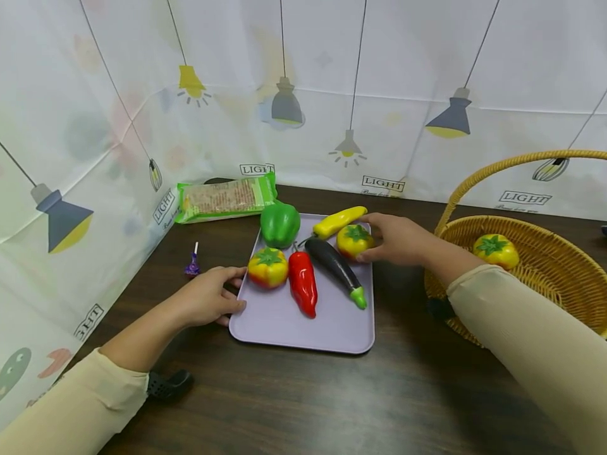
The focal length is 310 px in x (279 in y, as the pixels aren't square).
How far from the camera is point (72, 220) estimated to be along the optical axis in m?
0.395

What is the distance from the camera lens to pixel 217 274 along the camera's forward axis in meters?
0.469

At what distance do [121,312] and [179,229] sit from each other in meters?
0.210

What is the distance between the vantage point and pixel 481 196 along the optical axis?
651 millimetres

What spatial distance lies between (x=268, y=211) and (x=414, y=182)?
12.72 inches

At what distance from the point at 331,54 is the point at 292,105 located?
0.402 ft

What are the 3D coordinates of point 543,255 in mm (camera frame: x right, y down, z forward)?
(407, 53, 519)

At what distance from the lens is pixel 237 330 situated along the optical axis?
18.36 inches

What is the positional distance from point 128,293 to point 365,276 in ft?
1.321

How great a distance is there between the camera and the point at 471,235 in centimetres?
55.0

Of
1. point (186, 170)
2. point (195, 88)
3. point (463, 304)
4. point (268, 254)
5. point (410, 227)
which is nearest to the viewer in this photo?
point (463, 304)

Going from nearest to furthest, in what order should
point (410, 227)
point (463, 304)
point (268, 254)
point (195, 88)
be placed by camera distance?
point (463, 304) < point (410, 227) < point (268, 254) < point (195, 88)

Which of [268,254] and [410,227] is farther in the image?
[268,254]

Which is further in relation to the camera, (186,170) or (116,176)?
(186,170)

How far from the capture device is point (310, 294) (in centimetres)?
48.5

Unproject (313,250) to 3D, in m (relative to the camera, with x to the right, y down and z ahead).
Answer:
(0.018, 0.047, 0.561)

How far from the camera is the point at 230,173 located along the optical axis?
0.752 meters

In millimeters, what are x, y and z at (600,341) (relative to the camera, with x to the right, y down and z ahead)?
(245, 105, 252)

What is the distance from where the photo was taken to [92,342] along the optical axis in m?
0.483

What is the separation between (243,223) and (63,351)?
14.58 inches

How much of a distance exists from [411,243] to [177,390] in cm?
36.2

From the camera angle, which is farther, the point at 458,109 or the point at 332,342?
the point at 458,109

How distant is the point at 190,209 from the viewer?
25.56 inches
